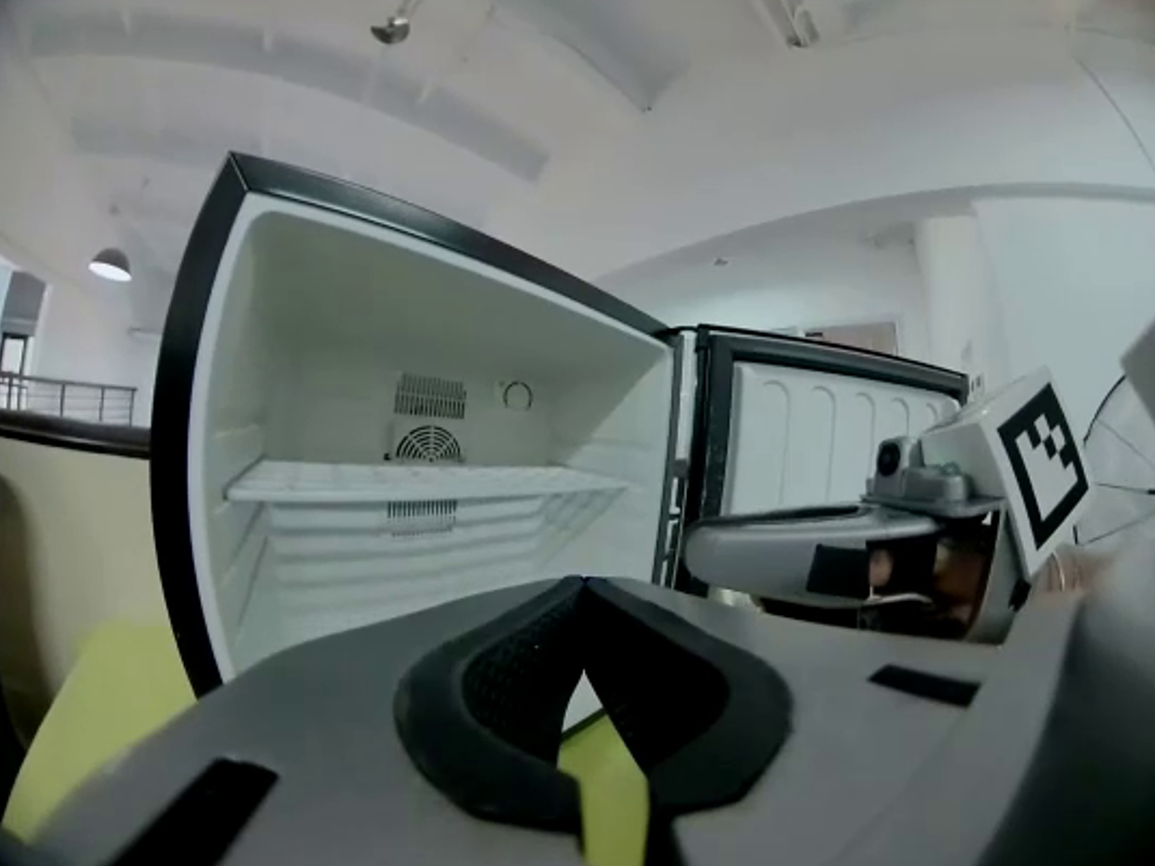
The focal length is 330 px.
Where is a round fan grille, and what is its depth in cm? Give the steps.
Pixel: (426, 443)
Opposite edges: (398, 443), (458, 443)
Size in the image = 458 - 398 = 60 px
Actual size ≈ 7.4 cm
Distance = focal length * actual size / size in the image = 330 * 7.4 / 60 = 40.7 cm
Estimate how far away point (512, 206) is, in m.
2.976
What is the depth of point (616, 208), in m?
2.246
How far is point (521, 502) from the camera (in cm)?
47.1
